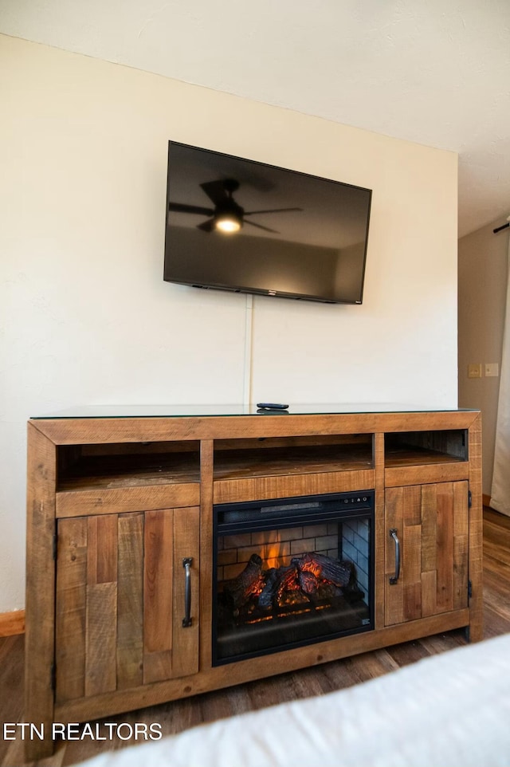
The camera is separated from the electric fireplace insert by 1.49 m.
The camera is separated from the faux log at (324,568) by 1.52 m.
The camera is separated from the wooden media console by 1.22 m.
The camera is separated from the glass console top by 1.38 m.
